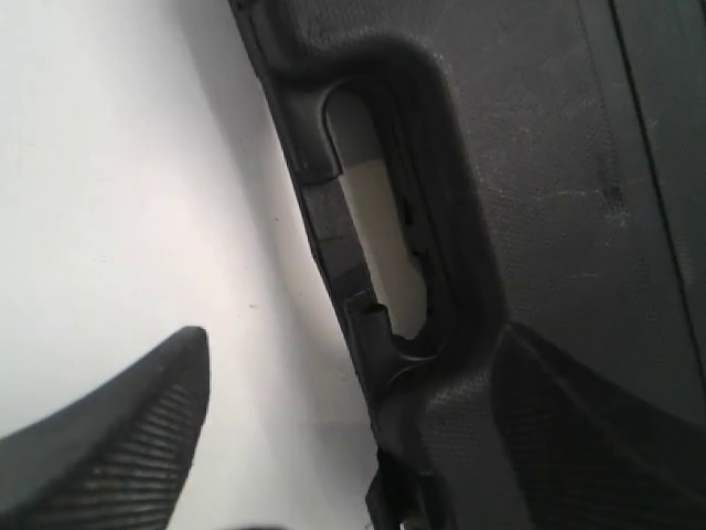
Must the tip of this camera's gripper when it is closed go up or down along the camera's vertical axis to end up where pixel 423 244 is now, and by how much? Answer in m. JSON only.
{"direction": "up", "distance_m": 0.030}

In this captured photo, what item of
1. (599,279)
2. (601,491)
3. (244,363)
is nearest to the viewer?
(601,491)

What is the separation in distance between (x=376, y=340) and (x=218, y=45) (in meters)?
0.125

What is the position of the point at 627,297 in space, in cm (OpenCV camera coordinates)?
(9.7, 2.0, 19.2)

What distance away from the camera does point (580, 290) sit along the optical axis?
186 mm

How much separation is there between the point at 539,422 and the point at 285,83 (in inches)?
5.05

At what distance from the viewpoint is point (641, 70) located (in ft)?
0.629

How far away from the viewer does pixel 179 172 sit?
206mm

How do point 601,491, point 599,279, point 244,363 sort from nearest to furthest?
point 601,491
point 599,279
point 244,363

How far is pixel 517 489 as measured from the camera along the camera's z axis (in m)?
0.180

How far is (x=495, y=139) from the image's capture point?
174 mm

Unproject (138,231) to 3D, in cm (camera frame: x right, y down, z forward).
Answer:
(-7.9, -0.3, 20.3)

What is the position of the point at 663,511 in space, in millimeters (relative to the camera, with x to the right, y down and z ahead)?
(36, 31, 63)

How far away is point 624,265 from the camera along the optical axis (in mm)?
191

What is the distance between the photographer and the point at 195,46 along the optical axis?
0.205 m

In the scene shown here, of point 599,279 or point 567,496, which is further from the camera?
point 599,279

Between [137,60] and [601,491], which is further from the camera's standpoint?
[137,60]

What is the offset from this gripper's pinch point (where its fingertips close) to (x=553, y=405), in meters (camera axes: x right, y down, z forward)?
(0.033, -0.003, -0.025)

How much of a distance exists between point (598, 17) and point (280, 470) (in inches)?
8.16

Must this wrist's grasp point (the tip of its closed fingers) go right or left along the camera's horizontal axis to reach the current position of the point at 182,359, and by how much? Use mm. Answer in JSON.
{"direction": "left", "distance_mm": 33}

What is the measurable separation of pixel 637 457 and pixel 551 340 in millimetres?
118

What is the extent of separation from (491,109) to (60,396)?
0.596 ft

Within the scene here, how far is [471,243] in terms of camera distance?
0.578 ft

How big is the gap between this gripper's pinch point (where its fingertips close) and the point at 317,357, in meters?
0.108

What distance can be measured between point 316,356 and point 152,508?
5.34 inches

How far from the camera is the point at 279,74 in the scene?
17.6 cm

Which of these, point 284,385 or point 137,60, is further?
point 284,385
